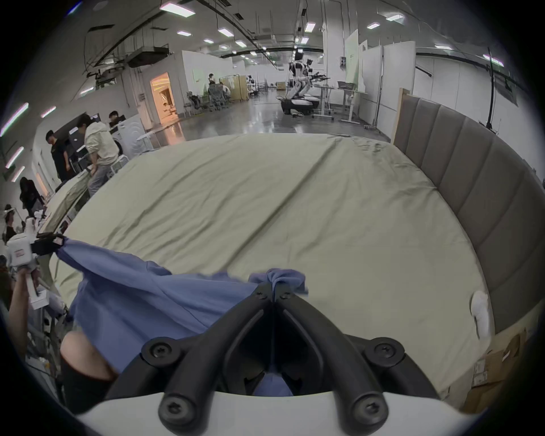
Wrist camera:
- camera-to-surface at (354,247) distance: 31.8 centimetres.
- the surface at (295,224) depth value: 37.3 centimetres.
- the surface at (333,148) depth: 68.4 centimetres.
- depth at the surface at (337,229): 35.5 centimetres.
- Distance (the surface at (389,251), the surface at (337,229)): 13.8 centimetres.
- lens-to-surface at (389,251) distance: 29.9 centimetres.
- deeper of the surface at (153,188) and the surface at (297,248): The surface at (153,188).
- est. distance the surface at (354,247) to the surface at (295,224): 14.4 centimetres.
